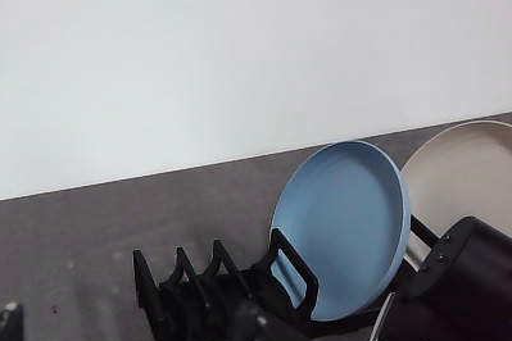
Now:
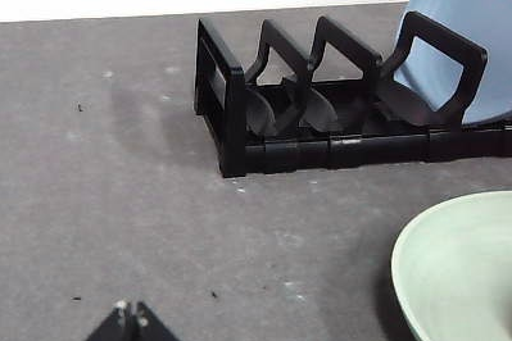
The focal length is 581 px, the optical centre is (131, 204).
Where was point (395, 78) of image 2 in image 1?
[272, 269]
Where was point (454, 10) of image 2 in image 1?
[304, 224]
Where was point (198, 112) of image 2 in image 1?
[140, 306]
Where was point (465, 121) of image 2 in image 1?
[312, 318]
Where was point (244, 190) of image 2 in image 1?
out of view
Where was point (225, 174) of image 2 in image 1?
out of view
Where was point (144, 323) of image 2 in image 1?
on the gripper
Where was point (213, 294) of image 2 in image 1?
out of view
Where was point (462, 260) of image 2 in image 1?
out of view
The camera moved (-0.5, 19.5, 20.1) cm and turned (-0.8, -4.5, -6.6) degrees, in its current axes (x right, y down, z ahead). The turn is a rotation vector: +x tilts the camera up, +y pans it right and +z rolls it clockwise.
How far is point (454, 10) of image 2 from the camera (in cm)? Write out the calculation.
Match in image 1: (304, 224)
Lens distortion: small
With the camera's turn undone = (304, 224) rotated by (0.8, 4.5, 6.6) degrees = (352, 239)
Parallax in y = 239 - 10 = 229 px
Pixels from centre = 239 - 204 = 35 px
Depth = (focal length * move down - pixels from centre * move ahead) / parallax = (581 * 19.5 - 35 * 20.1) / 229 = (11329.5 - 703.5) / 229 = 10626 / 229 = 46.4 cm
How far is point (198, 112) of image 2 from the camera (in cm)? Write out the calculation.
Match in image 1: (140, 306)
Lens distortion: small
With the camera's turn undone = (140, 306) rotated by (0.8, 4.5, 6.6) degrees = (174, 301)
Parallax in y = 301 - 112 = 189 px
Pixels from centre = 301 - 204 = 97 px
Depth = (focal length * move down - pixels from centre * move ahead) / parallax = (581 * 19.5 - 97 * 20.1) / 189 = (11329.5 - 1949.7) / 189 = 9379.8 / 189 = 49.6 cm
